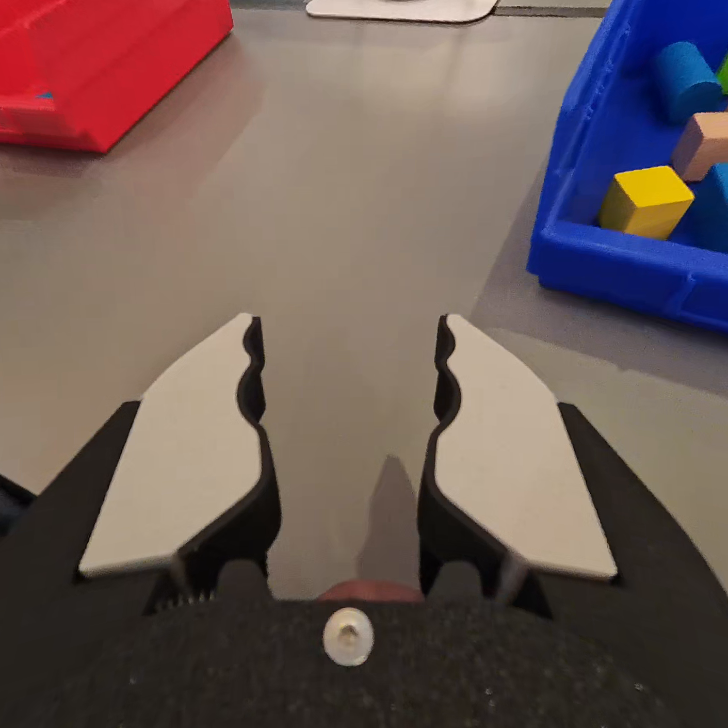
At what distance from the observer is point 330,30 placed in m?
0.462

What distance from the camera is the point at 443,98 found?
35.7 centimetres

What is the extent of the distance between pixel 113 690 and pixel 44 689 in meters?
0.011

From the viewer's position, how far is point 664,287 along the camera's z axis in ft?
0.608

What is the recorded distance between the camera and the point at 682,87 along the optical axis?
0.280 metres

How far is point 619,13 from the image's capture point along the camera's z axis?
20.3 cm

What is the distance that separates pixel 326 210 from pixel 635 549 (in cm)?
27.7

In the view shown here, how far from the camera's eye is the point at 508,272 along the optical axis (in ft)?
0.811

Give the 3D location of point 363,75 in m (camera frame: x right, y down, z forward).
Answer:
(-0.001, -0.285, 0.395)

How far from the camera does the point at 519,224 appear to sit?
0.876ft

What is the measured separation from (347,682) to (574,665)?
26 millimetres

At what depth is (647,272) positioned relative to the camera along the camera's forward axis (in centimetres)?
18.3

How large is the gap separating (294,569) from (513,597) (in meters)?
0.130

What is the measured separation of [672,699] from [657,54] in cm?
42.4

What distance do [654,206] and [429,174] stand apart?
0.146m

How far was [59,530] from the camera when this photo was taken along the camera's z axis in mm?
64

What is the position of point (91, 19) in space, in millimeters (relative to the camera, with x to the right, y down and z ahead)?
(-217, -275, 314)

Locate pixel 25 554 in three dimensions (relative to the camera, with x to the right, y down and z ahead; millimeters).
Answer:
(-50, 28, 61)
